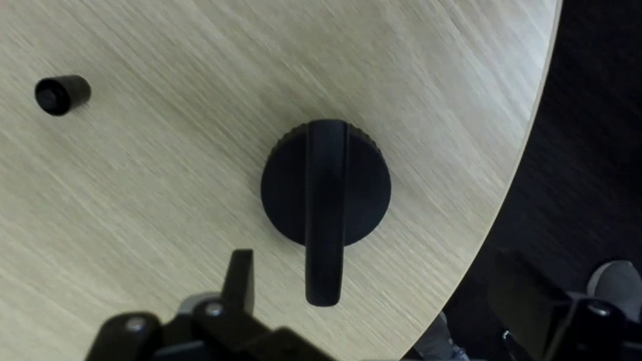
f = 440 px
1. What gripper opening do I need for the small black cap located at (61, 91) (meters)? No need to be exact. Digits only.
0.02
